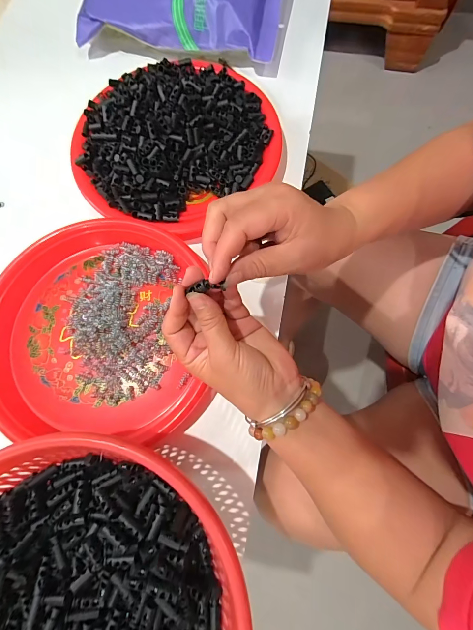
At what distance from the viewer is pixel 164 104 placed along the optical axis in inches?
14.10

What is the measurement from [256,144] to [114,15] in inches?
11.02

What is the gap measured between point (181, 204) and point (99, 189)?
99 mm

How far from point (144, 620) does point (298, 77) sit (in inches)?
24.71

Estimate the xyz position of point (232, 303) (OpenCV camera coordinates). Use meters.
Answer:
(-0.003, -0.009, 0.246)

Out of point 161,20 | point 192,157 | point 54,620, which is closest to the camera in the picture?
point 54,620

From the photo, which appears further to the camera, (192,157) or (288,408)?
(192,157)

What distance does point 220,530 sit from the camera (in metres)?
0.213

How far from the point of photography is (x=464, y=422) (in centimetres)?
23.8

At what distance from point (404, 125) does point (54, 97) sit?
1.103 m

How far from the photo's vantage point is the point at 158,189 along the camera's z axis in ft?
1.203

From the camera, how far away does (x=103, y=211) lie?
35.7 centimetres

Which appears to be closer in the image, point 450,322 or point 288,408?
point 288,408

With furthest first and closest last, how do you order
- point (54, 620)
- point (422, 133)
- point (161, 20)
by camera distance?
point (422, 133), point (161, 20), point (54, 620)

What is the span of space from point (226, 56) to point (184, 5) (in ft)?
0.272

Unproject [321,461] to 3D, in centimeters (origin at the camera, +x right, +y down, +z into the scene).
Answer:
(6.7, 11.6, 23.9)

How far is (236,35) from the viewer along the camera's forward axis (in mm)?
415

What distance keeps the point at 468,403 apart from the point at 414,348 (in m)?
0.225

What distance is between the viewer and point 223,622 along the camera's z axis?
22.6 cm

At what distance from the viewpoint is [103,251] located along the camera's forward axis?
14.32 inches

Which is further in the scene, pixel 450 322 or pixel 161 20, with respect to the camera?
pixel 161 20

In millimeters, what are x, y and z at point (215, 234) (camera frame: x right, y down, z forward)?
(-15, -57, 215)

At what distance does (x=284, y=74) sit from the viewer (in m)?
0.433
